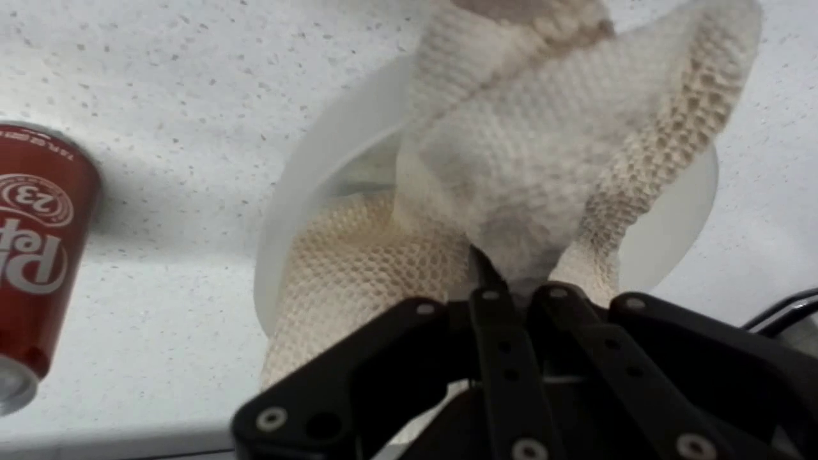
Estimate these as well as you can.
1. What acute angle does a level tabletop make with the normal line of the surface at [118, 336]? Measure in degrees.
90 degrees.
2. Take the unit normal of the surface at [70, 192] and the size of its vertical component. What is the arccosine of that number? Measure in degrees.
89 degrees.
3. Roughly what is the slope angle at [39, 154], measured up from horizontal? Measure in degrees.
89 degrees.
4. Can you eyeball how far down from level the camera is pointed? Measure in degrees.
40 degrees.
